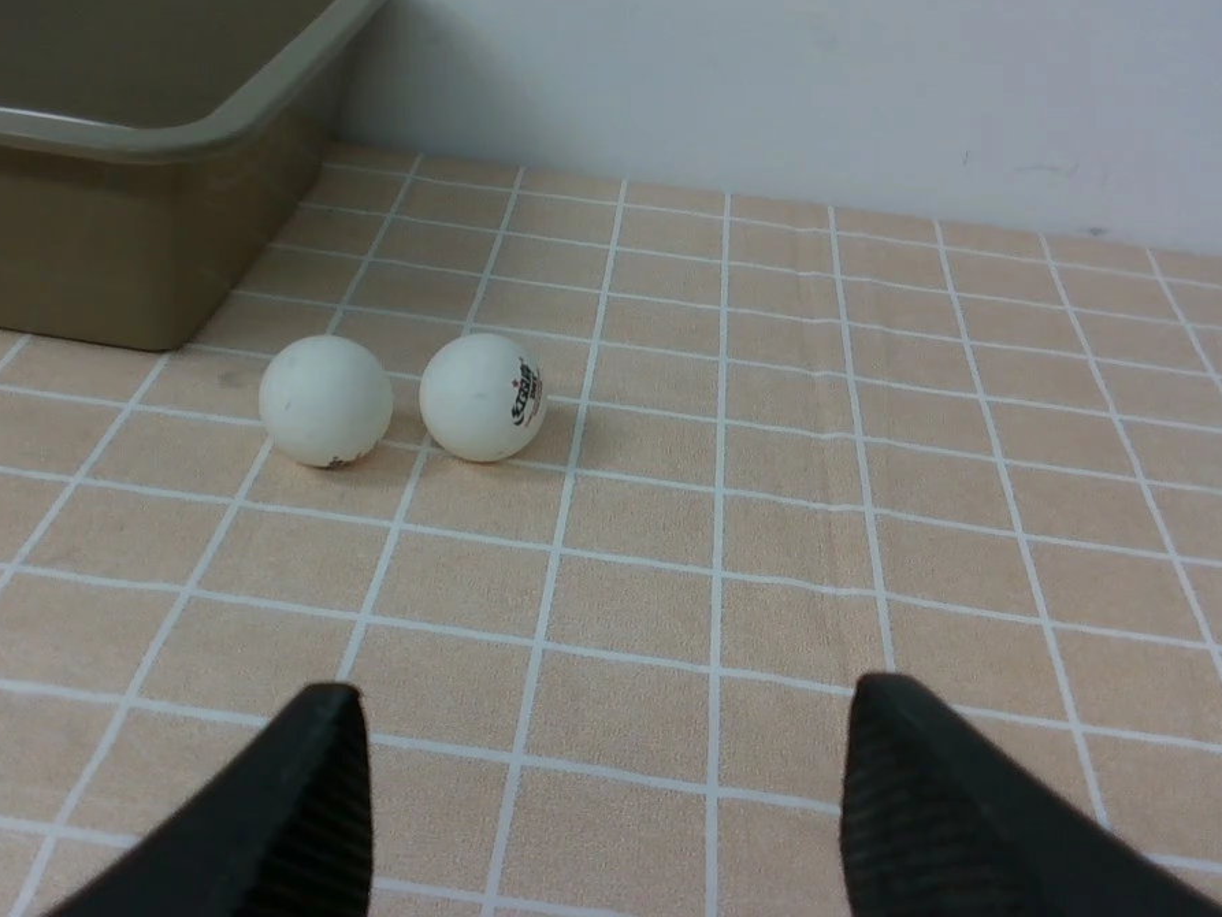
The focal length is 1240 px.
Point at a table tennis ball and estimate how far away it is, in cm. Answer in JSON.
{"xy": [327, 385], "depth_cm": 36.3}
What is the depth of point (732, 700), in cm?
32.2
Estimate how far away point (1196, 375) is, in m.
0.48
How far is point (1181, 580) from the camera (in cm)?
37.9
